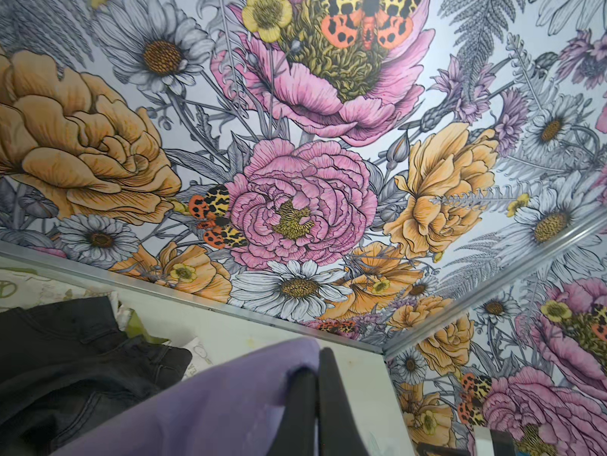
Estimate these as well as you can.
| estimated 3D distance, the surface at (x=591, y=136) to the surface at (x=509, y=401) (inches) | 26.9 |
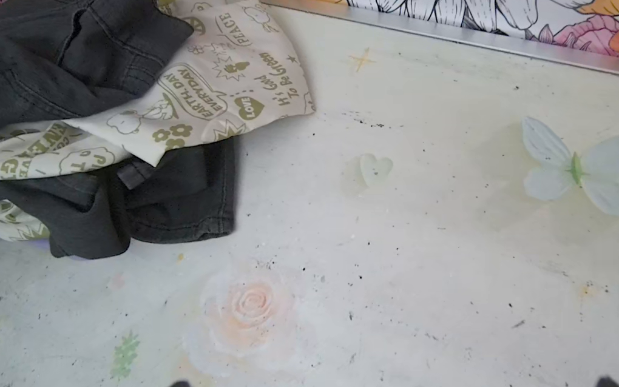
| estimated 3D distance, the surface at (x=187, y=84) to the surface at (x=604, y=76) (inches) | 16.3 |
